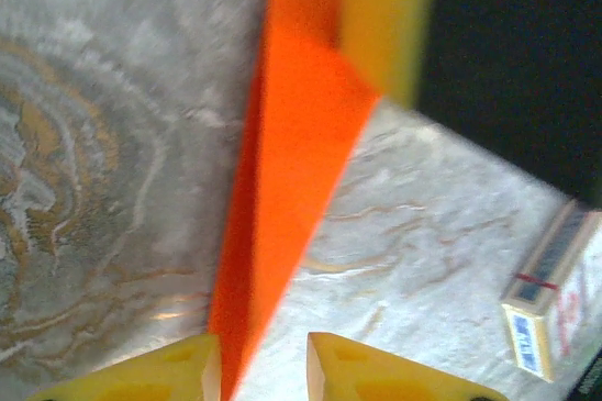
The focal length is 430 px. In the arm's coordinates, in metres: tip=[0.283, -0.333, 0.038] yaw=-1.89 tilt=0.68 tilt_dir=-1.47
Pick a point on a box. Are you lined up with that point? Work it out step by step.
Box: at (549, 298)
Going straight down, the gripper lands at: (212, 320)
Offset right in the image ≈ 0.180 m
Offset up in the image ≈ -0.037 m, ignoring height (the point only appears above the landing spot because of the viewpoint)
Image right, in the arm's axes = (cos(yaw), sin(yaw)) = (cos(-1.89), sin(-1.89)) = (-0.314, -0.949)
Image up, in the arm's axes = (-sin(yaw), cos(yaw)) = (0.949, -0.314)
Move = offset right * image right + offset up * image up = 0.180 * (-0.314, -0.949) + (-0.037) * (0.949, -0.314) = (-0.092, -0.159) m
New position = tip + move = (0.283, -0.333) + (-0.092, -0.159) = (0.191, -0.492) m
Distance to move = sqrt((-0.092)^2 + (-0.159)^2) = 0.184 m
Lined up (within 0.02 m)? 0.184 >= 0.02, so no
